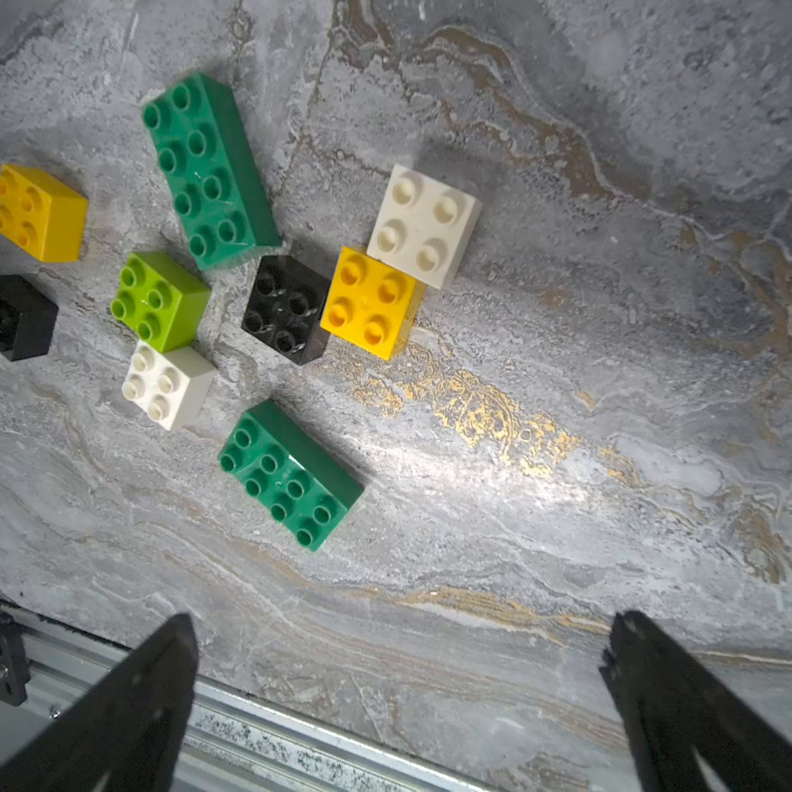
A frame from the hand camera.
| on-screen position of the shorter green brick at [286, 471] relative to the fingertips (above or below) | above |
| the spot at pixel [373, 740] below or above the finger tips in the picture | below |
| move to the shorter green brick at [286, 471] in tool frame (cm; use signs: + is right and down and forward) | (-5.8, 3.5, 10.3) |
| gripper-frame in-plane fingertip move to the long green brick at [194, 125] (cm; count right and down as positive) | (-8.8, -9.6) |
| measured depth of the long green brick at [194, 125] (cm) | 17.6 |
